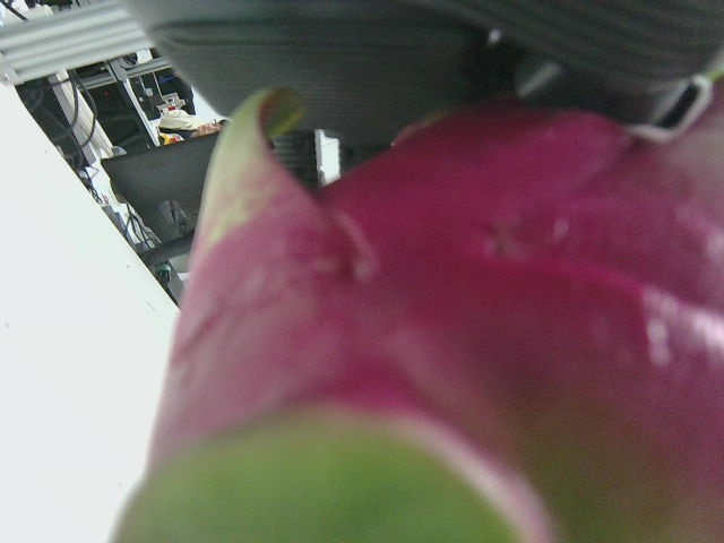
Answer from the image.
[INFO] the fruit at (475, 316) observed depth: 7cm
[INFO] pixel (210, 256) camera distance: 9cm
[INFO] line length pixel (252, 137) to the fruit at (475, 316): 5cm
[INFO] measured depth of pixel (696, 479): 7cm
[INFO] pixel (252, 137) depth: 10cm
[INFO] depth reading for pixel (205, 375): 8cm
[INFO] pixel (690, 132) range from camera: 8cm
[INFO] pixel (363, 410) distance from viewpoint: 7cm
